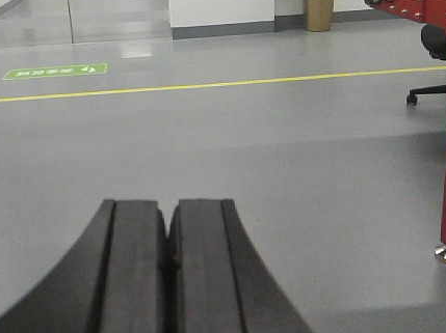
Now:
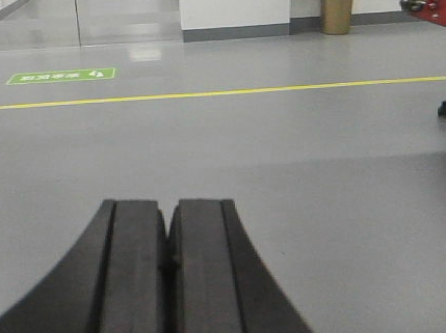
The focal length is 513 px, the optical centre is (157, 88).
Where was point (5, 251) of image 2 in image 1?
[9, 223]
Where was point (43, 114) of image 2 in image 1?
[39, 106]
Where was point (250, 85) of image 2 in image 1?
[235, 78]
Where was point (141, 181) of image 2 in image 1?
[133, 163]
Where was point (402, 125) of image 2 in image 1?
[375, 111]
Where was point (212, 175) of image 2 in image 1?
[198, 157]
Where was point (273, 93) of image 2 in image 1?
[257, 85]
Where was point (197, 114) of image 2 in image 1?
[184, 104]
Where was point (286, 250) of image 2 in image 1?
[263, 218]
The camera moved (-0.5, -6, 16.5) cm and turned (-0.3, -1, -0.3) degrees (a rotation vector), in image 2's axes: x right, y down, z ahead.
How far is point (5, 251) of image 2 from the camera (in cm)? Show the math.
Same point in image 1: (9, 223)
Lens distortion: small
Corrected for the turn = (9, 223) rotated by (0.3, 1, 0.3) degrees = (18, 219)
Parallax in y = 219 - 251 = -32 px
Pixels from centre = 219 - 88 = 131 px
Depth = (focal length * move down - pixels from centre * move ahead) / parallax = (513 * (-6) - 131 * 16.5) / (-32) = (-3078 - 2161.5) / (-32) = -5239.5 / (-32) = 163.7 cm
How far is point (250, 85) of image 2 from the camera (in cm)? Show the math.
Same point in image 1: (235, 78)
Lens distortion: small
Corrected for the turn = (235, 78) rotated by (0.3, 1, 0.3) degrees = (244, 76)
Parallax in y = 76 - 85 = -9 px, too small to triangulate
Depth: about 316.1 cm
